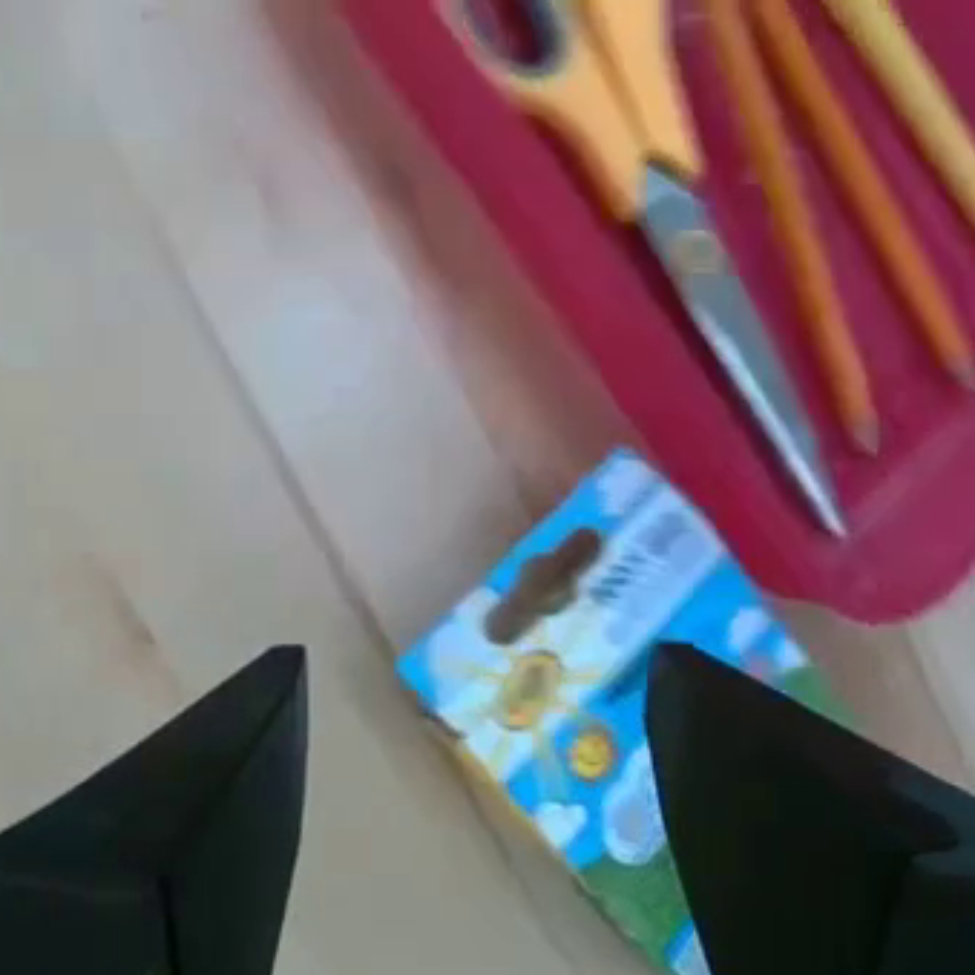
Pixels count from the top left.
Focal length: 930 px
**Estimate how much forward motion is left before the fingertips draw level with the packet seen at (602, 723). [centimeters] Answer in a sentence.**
The packet seen at (602, 723) lies ahead of the gripper tips, along the gripper axis, by 7.2 centimeters.

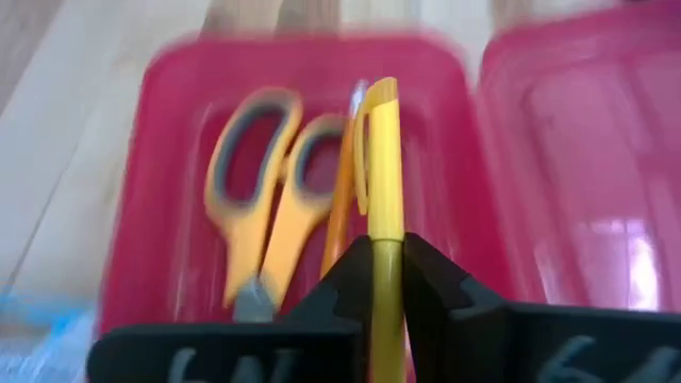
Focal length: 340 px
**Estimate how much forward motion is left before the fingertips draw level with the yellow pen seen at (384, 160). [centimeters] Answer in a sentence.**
The yellow pen seen at (384, 160) lies ahead of the gripper tips, along the gripper axis, by 0.5 centimeters.

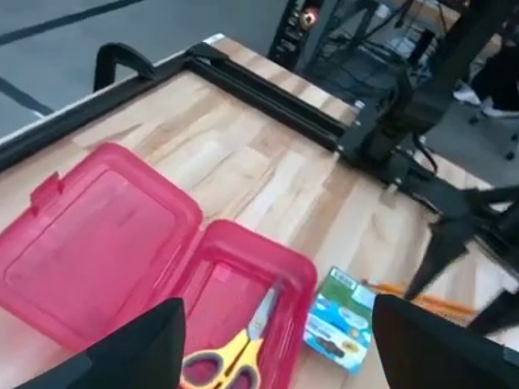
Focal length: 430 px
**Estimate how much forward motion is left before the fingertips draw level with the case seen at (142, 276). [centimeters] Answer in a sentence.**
The case seen at (142, 276) lies ahead of the gripper tips, along the gripper axis, by 29.5 centimeters.

